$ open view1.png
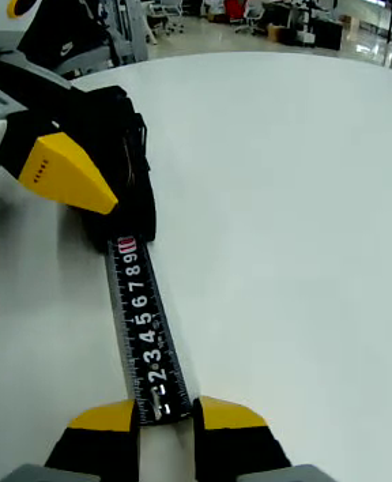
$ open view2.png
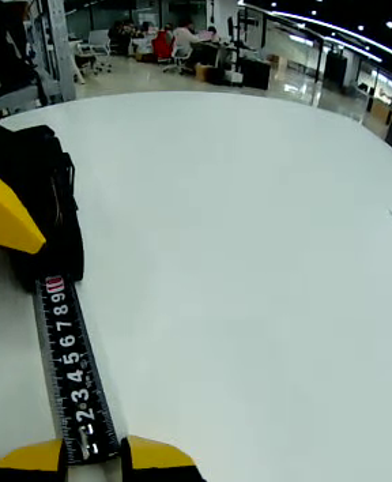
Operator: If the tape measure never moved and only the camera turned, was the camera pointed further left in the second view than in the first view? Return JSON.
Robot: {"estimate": "no"}
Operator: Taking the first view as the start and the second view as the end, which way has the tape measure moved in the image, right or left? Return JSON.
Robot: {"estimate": "left"}
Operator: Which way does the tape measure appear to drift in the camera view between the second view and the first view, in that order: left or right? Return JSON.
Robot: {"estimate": "right"}
